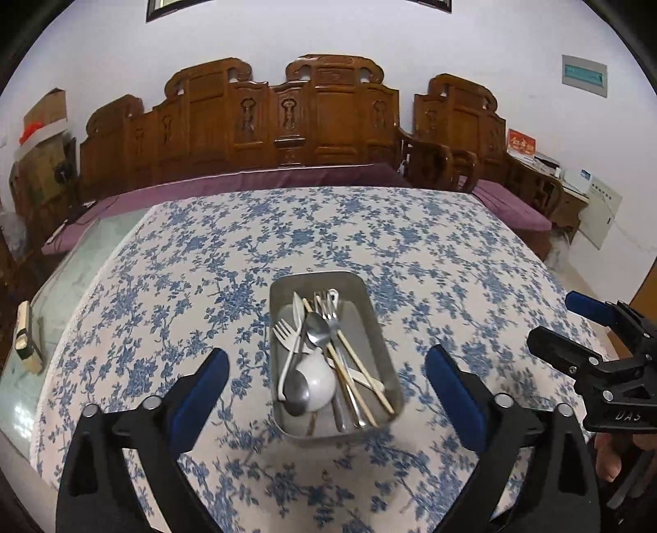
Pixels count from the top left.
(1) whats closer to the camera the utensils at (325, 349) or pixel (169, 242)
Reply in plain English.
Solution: The utensils at (325, 349) is closer.
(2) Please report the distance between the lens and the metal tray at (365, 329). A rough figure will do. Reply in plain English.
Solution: Close to 13 in.
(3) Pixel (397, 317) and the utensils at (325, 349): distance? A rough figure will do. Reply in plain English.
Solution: That's roughly 5 in.
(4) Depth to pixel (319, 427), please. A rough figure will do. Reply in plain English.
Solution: I'd say 9 in.
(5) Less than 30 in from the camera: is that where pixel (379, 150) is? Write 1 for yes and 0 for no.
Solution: 0
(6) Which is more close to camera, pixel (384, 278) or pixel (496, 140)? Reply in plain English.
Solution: Pixel (384, 278), it seems.
